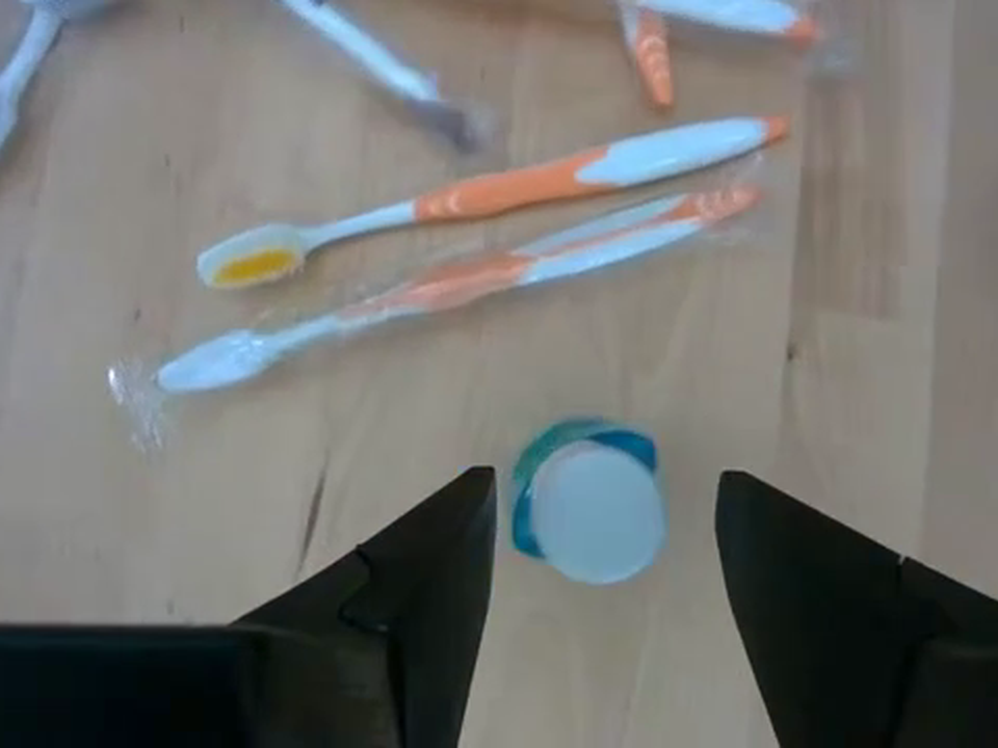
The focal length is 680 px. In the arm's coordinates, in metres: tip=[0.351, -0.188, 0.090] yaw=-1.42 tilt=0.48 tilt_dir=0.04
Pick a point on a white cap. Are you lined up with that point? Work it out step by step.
White cap: at (587, 505)
Spot straight below the gripper: (601, 497)
Error right in the image ≈ -0.002 m
Error up in the image ≈ -0.002 m
Image right, in the arm's axes = (cos(yaw), sin(yaw)) = (cos(-1.42), sin(-1.42)) = (0.150, -0.989)
Image up, in the arm's axes = (-sin(yaw), cos(yaw)) = (0.989, 0.150)
Move = error right * image right + error up * image up = -0.002 * (0.150, -0.989) + (-0.002) * (0.989, 0.150) = (-0.002, 0.002) m
Target = tip + move = (0.351, -0.188) + (-0.002, 0.002) = (0.349, -0.186) m
Distance to move = sqrt((-0.002)^2 + 0.002^2) = 0.003 m
Lined up (within 0.02 m)? 0.003 < 0.02, so yes
